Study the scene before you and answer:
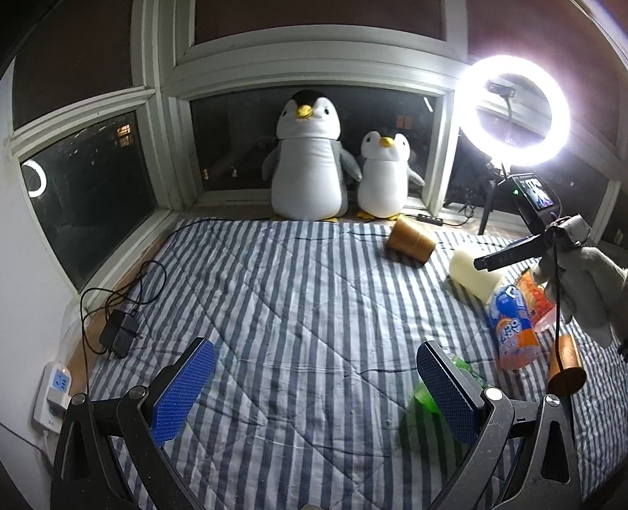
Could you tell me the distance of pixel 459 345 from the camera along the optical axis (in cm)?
30.2

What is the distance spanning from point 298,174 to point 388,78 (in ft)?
1.016

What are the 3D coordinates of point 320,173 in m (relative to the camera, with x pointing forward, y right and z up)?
(0.502, 0.014, 0.173)

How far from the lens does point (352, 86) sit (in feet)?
1.619

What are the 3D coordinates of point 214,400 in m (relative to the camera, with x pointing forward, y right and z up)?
(0.246, -0.124, -0.177)

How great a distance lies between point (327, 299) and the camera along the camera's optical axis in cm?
38.2

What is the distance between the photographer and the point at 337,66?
42.3 cm

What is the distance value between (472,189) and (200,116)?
0.783m

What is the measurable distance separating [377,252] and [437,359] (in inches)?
15.29

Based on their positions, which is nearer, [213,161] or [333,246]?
[333,246]

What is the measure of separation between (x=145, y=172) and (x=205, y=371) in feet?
2.279

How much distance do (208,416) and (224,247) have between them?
1.107 ft

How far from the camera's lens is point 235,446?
0.202 metres

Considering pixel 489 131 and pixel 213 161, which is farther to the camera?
pixel 213 161

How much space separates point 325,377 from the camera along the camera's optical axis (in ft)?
0.912

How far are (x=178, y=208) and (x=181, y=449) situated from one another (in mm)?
656

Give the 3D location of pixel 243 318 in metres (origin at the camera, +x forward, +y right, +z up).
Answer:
(0.350, -0.106, -0.095)

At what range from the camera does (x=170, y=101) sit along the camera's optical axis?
1.584 ft

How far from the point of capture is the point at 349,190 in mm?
587

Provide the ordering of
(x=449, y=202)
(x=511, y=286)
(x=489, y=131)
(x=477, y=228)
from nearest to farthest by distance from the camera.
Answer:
(x=511, y=286), (x=489, y=131), (x=477, y=228), (x=449, y=202)

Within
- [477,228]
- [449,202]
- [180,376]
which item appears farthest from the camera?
[449,202]

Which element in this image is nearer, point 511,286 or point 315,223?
point 511,286

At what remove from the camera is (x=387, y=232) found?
514mm
